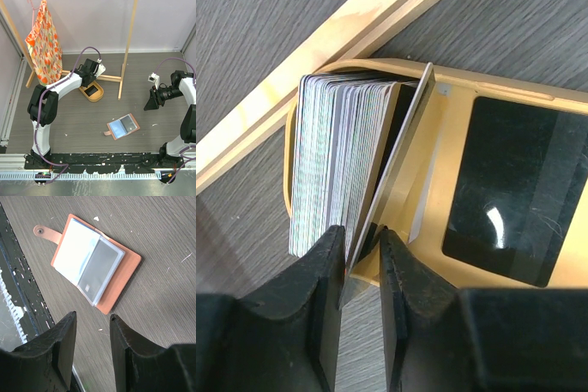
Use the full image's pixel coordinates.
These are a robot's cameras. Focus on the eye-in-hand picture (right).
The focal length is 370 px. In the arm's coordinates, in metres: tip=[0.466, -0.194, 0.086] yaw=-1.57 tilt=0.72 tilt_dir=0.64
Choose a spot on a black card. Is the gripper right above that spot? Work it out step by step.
Black card: pixel (518, 186)
Where the gripper would land: (413, 191)
Offset right in the image ≈ 0.053 m
Offset up in the image ≈ 0.012 m
Image right, in the arm's axes = (cos(yaw), sin(yaw)) = (cos(-1.57), sin(-1.57)) = (0.001, -1.000)
Image up, in the arm's axes = (-sin(yaw), cos(yaw)) = (1.000, 0.001)
Move = offset right * image right + offset up * image up = 0.053 * (0.001, -1.000) + 0.012 * (1.000, 0.001) = (0.012, -0.053) m
New position = tip + move = (0.466, -0.194) + (0.012, -0.053) = (0.478, -0.247) m
Length of the move = sqrt(0.012^2 + (-0.053)^2) = 0.054 m
Lined up (within 0.02 m)? 0.054 >= 0.02, so no
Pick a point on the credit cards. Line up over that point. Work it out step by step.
Credit cards: pixel (333, 152)
Where the gripper would land: (413, 191)
Offset right in the image ≈ -0.014 m
Offset up in the image ≈ 0.031 m
Image right, in the arm's axes = (cos(yaw), sin(yaw)) = (cos(-1.57), sin(-1.57)) = (0.001, -1.000)
Image up, in the arm's axes = (-sin(yaw), cos(yaw)) = (1.000, 0.001)
Move = offset right * image right + offset up * image up = -0.014 * (0.001, -1.000) + 0.031 * (1.000, 0.001) = (0.031, 0.014) m
New position = tip + move = (0.466, -0.194) + (0.031, 0.014) = (0.497, -0.180) m
Length of the move = sqrt(0.031^2 + 0.014^2) = 0.034 m
Already lined up (within 0.02 m)? 0.034 >= 0.02, so no
